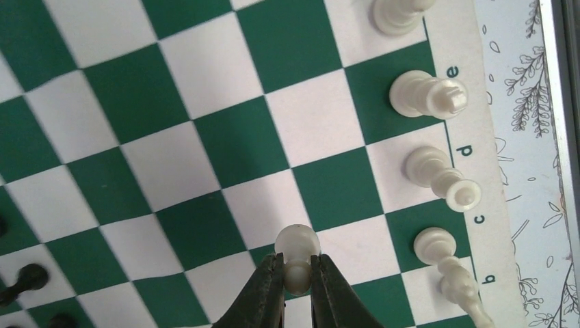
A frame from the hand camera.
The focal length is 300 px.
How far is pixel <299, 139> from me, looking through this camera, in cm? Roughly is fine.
14 cm

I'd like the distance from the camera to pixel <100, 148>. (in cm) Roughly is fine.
15 cm

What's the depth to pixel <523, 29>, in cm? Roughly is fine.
12 cm

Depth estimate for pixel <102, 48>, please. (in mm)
132 mm

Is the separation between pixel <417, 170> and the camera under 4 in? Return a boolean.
false

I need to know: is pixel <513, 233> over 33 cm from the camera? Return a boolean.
false

